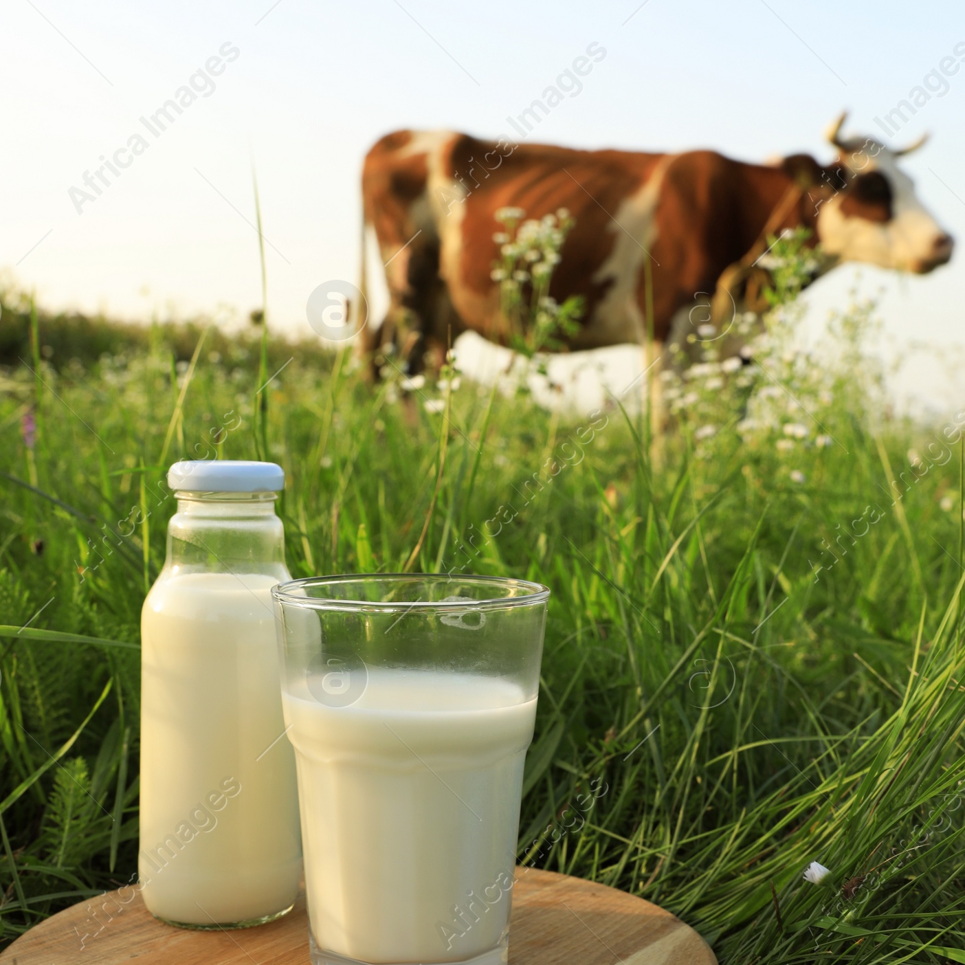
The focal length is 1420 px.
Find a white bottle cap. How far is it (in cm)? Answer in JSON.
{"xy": [225, 476], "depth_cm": 51.6}
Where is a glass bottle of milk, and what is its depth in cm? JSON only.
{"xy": [216, 707], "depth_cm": 53.1}
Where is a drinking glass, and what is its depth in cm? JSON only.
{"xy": [408, 770], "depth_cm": 48.2}
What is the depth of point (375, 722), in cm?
47.9
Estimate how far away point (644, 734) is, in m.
0.673
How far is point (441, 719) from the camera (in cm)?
48.0
